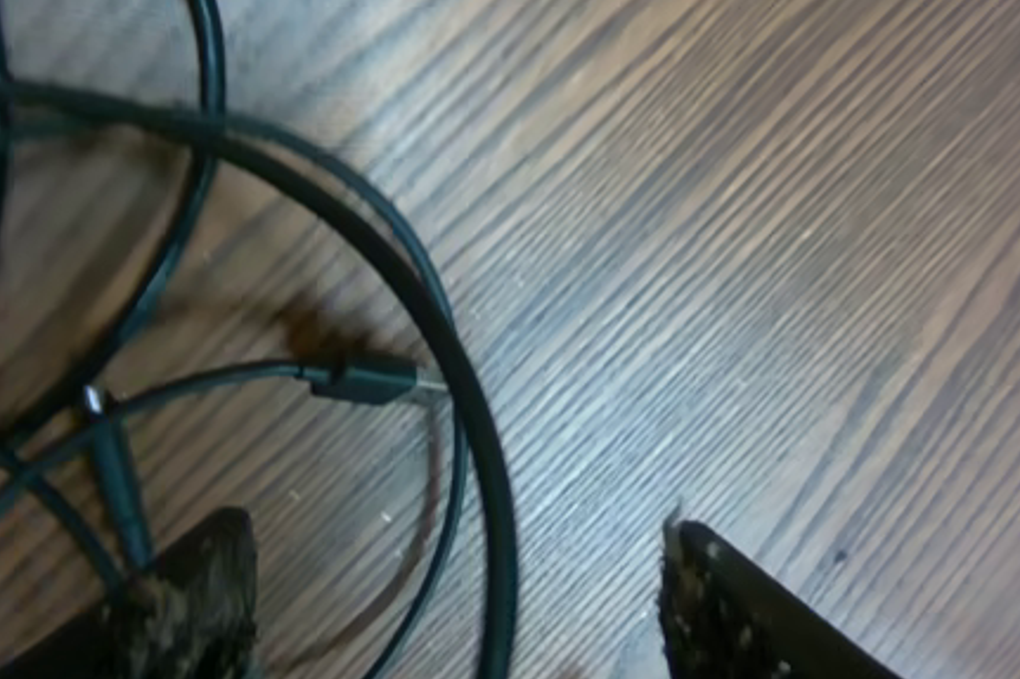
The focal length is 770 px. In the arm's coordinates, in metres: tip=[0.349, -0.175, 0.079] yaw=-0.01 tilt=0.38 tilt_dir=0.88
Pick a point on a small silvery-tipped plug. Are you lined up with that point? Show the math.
Small silvery-tipped plug: at (386, 382)
Going straight down, the gripper lands at: (380, 376)
Error right in the image ≈ 0.002 m
Error up in the image ≈ -0.001 m
Image right, in the arm's axes = (cos(yaw), sin(yaw)) = (cos(-0.01), sin(-0.01)) = (1.000, -0.010)
Image up, in the arm's axes = (-sin(yaw), cos(yaw)) = (0.010, 1.000)
Move = error right * image right + error up * image up = 0.002 * (1.000, -0.010) + (-0.001) * (0.010, 1.000) = (0.002, -0.001) m
Target = tip + move = (0.349, -0.175) + (0.002, -0.001) = (0.351, -0.176) m
Distance to move = sqrt(0.002^2 + (-0.001)^2) = 0.002 m
Lined up (within 0.02 m)? 0.002 < 0.02, so yes
